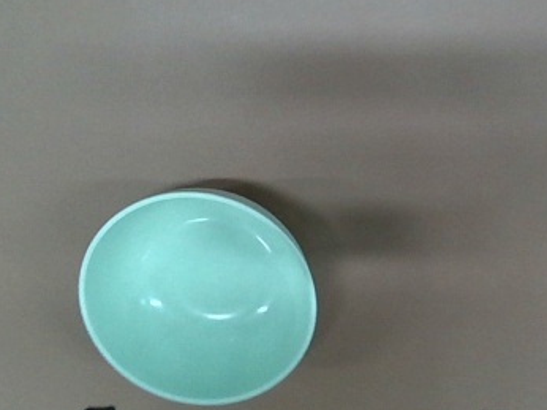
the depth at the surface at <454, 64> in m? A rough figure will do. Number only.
0.34
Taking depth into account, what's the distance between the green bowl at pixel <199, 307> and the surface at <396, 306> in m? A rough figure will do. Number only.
0.13
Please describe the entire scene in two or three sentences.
A glossy, pale green bowl sits in the lower left part of the view on a plain greyish-brown surface. Its interior catches several bright reflections, and soft shadows fall across the surface to its right. A small dark object is barely visible at the bottom edge of the image.
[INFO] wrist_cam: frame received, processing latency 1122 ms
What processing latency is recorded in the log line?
The recorded processing latency is 1122 ms.
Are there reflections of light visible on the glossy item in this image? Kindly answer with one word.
Yes
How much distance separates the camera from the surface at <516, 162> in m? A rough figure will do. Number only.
0.35
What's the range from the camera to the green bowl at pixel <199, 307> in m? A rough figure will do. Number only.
0.40
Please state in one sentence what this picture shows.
The picture shows a mint-green bowl resting on a plain greyish-brown surface, viewed from above.
